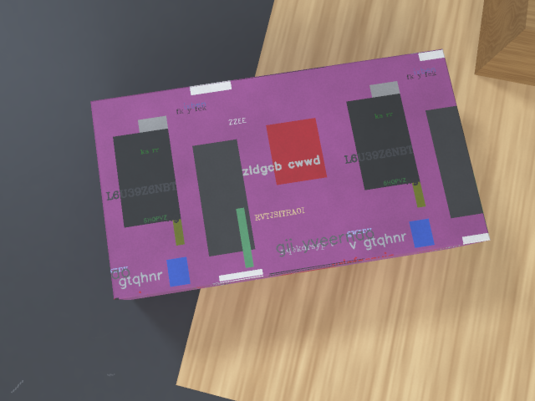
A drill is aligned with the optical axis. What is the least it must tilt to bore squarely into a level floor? 11 deg.
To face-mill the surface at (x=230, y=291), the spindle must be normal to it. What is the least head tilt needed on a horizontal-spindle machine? 90 deg.
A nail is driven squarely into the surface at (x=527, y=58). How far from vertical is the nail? 90 deg.
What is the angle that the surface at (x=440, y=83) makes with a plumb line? 90 deg.
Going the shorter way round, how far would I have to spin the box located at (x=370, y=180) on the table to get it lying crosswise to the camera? 10 deg.
